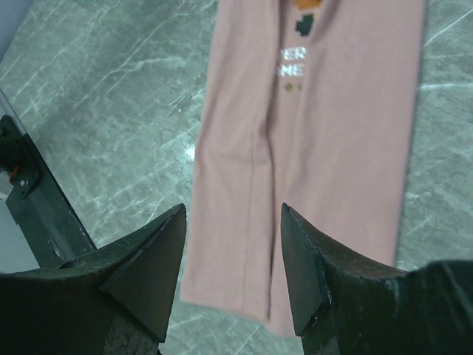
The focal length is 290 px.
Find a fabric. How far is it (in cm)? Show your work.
Pixel: (311, 97)
Edges: (195, 148), (405, 174)
Size in the image = √((405 - 195)² + (174 - 148)²) = 212 px
Physical size ≈ 25.0 cm
Distance from the camera = focal length · physical size / size in the image = 290 · 25.0 / 212 = 34.2 cm
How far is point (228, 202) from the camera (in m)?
0.364
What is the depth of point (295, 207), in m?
0.326
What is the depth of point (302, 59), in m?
0.336
